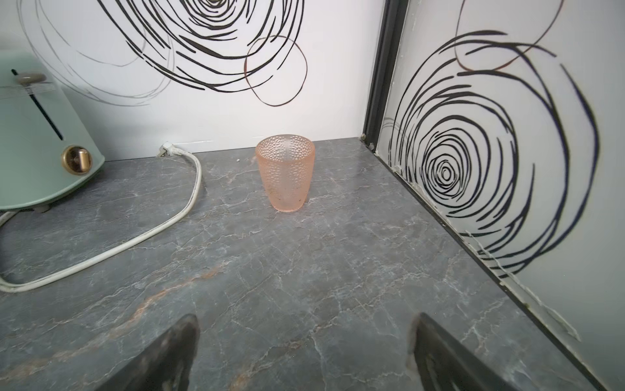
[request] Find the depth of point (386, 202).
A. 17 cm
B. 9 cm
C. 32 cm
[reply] C.
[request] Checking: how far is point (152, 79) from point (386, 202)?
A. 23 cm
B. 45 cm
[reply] B.
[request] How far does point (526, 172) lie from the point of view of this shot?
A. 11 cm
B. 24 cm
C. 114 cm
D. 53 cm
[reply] B.
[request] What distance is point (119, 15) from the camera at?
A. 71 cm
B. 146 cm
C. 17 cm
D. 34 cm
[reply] D.
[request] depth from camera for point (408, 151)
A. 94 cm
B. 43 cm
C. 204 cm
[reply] B.
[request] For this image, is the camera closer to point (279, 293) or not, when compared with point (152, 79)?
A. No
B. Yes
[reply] B.
